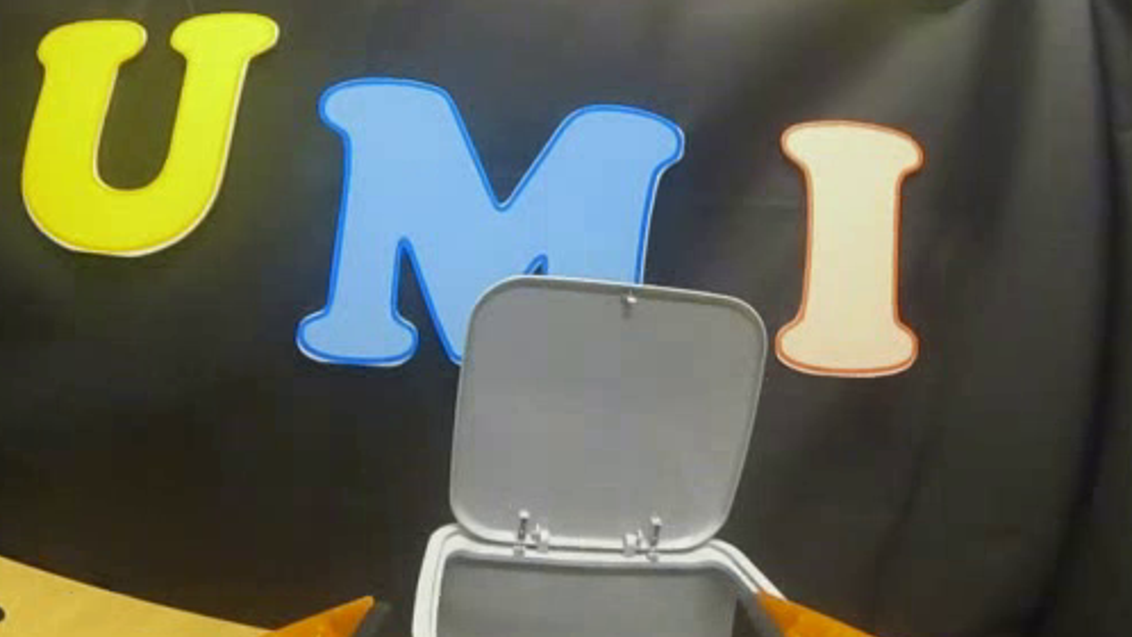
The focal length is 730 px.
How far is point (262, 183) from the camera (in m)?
0.656
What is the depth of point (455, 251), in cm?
66.3
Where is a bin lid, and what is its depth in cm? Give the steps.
Location: (610, 362)
Endpoints: (458, 403), (750, 429)
Size in pixels = sqrt((750 - 458)^2 + (429 - 403)^2) = 293 px
True size: about 19.3 cm
Depth = focal length * true size / size in pixels = 730 * 19.3 / 293 = 48.1 cm
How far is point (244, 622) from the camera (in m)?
0.660
